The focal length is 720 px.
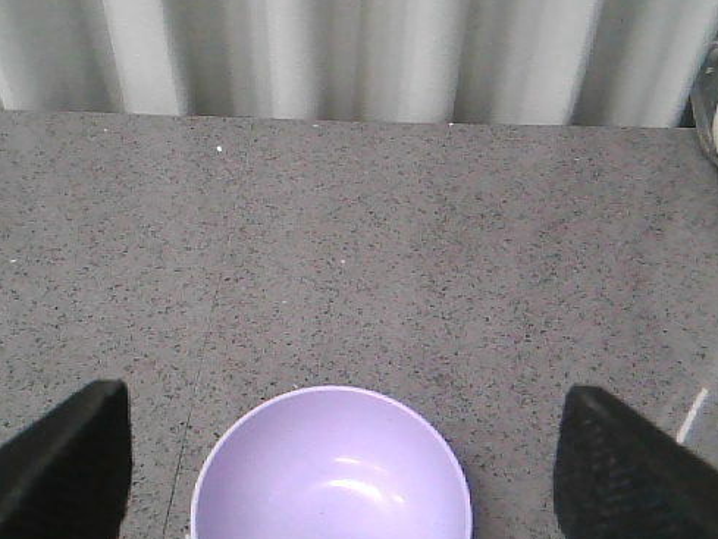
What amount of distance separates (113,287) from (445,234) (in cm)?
25.6

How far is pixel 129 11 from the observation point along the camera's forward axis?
24.85 inches

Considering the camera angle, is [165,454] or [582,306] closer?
[165,454]

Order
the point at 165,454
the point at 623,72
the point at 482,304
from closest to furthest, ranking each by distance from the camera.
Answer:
the point at 165,454 < the point at 482,304 < the point at 623,72

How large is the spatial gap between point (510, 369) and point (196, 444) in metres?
0.207

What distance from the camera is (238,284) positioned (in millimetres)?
538

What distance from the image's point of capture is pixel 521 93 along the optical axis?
2.310ft

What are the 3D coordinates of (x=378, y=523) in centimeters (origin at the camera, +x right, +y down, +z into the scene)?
(1.0, 13.5, 39.2)

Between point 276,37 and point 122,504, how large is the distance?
58.2 cm

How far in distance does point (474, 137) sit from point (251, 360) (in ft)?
1.058

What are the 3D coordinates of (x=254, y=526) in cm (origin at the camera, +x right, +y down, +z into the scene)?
(-5.3, 13.2, 37.9)

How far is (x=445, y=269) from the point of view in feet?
1.818

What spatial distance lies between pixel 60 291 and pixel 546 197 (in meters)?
0.392

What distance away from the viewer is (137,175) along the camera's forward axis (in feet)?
2.060

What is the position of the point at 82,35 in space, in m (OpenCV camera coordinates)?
(-0.260, -0.220, 0.686)

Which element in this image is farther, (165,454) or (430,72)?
(430,72)

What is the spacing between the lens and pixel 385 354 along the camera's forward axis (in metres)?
0.494

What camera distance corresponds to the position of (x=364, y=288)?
53.7 centimetres

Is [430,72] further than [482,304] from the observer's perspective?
Yes

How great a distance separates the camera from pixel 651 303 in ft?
1.762

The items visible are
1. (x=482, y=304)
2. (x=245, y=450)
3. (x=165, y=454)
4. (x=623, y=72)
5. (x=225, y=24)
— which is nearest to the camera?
(x=245, y=450)

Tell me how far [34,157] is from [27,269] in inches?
5.62

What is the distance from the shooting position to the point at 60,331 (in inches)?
19.80
